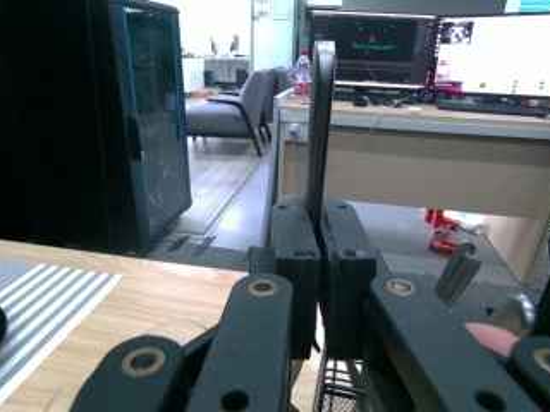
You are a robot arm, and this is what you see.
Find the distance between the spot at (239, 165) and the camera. Around 127.9 inches.
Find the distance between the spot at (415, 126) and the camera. Around 59.8 inches.
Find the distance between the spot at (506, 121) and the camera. Around 58.7 inches.
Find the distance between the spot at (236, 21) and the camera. Around 184.2 inches.
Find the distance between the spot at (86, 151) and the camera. Around 56.5 inches.
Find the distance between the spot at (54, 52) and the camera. Around 51.3 inches.
